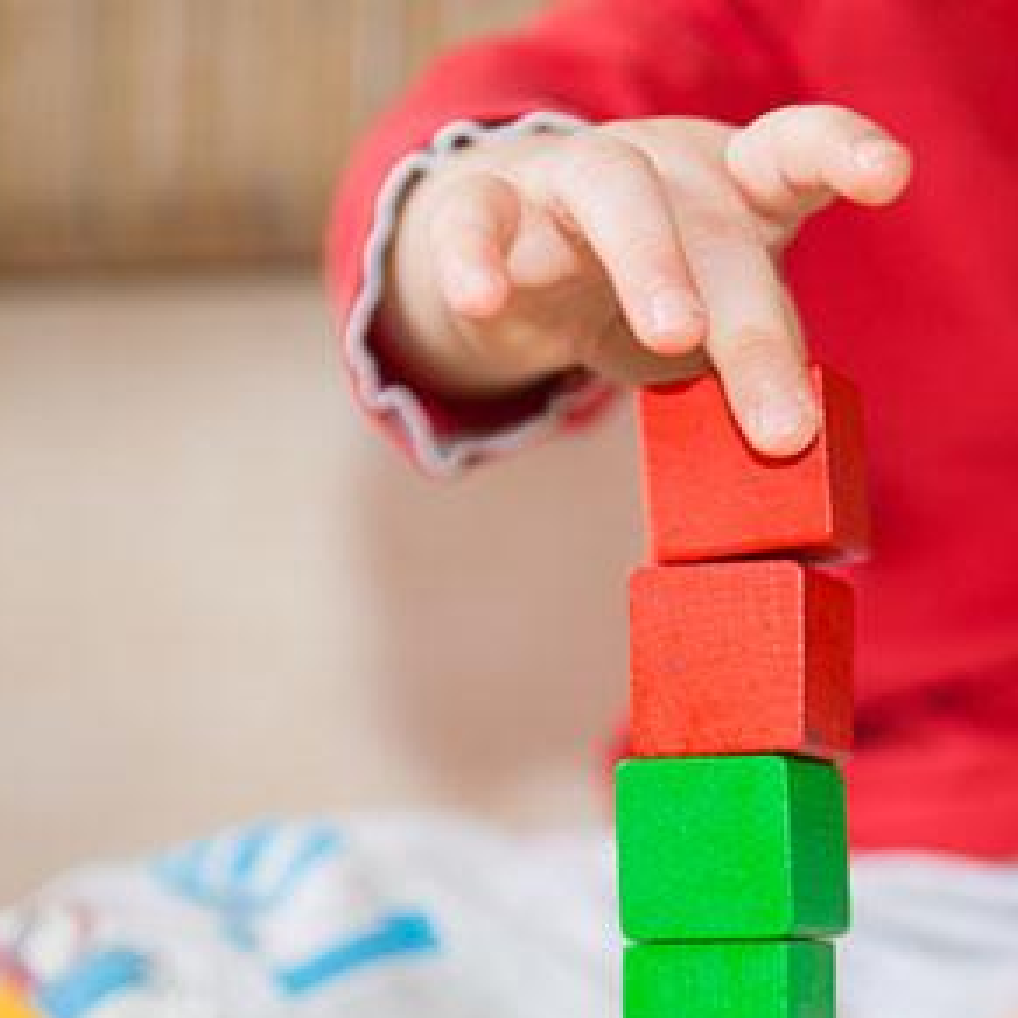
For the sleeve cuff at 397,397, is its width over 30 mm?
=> yes
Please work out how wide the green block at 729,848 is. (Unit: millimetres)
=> 29 mm
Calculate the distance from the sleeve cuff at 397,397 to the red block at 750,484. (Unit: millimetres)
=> 150 mm
